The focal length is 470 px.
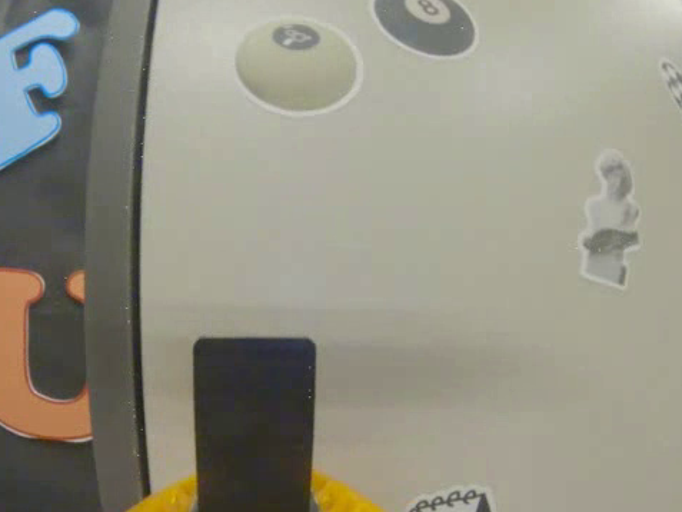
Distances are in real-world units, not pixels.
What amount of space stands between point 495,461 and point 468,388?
40 mm

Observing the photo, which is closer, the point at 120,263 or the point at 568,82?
the point at 120,263

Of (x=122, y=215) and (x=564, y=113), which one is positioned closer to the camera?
(x=122, y=215)

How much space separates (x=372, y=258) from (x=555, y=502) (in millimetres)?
153

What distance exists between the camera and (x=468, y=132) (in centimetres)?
17.0

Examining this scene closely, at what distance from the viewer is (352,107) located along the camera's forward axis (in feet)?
0.516

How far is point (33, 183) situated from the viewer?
24.18 inches

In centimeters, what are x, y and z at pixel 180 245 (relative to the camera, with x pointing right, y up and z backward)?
(-5.0, 0.4, -14.0)

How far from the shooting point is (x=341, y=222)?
0.501 feet

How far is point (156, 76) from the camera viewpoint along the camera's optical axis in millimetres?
143

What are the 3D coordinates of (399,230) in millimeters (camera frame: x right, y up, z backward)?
(20, 10, -157)

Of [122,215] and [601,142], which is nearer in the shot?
[122,215]

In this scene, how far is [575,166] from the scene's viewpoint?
18.1 cm

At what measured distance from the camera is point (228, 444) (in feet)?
0.346

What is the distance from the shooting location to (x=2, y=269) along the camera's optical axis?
0.580 metres

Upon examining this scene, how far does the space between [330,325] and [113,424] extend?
81mm

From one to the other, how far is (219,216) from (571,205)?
13.5 centimetres

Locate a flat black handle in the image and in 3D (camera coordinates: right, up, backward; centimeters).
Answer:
(253, 444), at (-2.0, -5.4, -10.7)

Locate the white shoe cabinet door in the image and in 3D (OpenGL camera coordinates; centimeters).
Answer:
[435,315], at (3.3, -2.2, -15.7)
